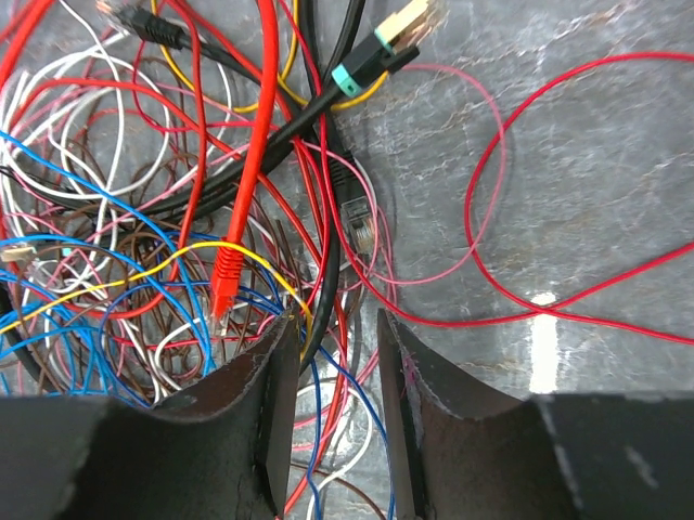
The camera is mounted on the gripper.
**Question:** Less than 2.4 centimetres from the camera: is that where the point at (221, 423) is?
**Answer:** nope

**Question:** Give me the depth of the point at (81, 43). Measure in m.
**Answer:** about 0.238 metres

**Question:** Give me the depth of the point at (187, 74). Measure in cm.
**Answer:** about 21.4 centimetres

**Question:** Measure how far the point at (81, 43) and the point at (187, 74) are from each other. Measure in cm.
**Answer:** about 7.9 centimetres

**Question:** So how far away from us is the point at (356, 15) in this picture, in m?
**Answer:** about 0.173 metres

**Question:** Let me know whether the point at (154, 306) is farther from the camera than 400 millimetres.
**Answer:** nope

